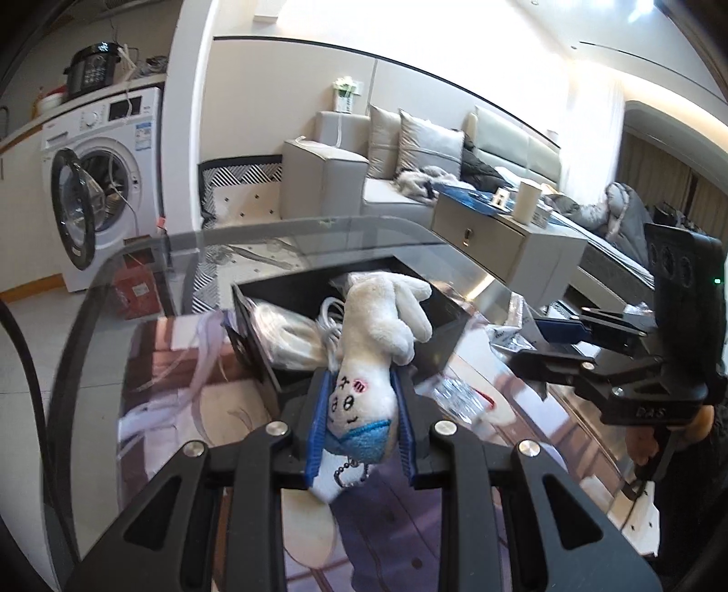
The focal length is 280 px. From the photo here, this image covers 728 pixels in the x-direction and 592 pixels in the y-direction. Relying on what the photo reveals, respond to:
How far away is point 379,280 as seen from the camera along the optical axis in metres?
0.13

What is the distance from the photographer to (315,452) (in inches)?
3.01

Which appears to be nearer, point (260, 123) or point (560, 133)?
point (260, 123)

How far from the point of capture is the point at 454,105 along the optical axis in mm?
1707

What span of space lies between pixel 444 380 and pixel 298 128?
1.71m

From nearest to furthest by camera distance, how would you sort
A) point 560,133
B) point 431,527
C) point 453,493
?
point 453,493 → point 431,527 → point 560,133

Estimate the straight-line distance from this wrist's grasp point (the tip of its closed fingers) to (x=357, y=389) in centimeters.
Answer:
3.0

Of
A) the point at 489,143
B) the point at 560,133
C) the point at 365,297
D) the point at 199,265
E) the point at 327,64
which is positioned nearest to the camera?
the point at 365,297

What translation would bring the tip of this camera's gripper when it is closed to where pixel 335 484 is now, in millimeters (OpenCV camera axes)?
(-17, 85, 25)

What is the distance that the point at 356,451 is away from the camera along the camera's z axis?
0.09m

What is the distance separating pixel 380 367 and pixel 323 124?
1658mm

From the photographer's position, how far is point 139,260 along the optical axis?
356mm

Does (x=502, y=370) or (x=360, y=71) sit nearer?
(x=502, y=370)

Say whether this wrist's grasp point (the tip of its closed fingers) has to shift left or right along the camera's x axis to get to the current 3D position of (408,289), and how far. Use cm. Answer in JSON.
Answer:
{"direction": "right", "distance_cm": 2.2}

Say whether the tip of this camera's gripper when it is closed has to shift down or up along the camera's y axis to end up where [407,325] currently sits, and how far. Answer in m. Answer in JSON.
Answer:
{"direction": "up", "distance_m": 0.024}

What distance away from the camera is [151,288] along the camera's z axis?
1.005ft

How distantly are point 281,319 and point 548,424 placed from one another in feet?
0.94

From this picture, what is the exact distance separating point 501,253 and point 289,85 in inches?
58.24

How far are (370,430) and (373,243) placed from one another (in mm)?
582

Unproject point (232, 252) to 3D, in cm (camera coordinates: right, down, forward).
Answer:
(-22.8, -8.9, 44.8)

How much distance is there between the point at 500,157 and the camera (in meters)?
2.01

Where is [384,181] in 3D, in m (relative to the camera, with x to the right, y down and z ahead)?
(0.125, -0.681, 1.471)

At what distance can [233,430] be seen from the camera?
18.7 centimetres

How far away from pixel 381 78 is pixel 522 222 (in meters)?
1.43

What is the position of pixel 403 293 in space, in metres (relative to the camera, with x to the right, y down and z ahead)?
(0.019, -0.004, 0.128)

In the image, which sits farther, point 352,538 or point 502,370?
point 502,370

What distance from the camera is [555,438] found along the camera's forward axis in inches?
8.37
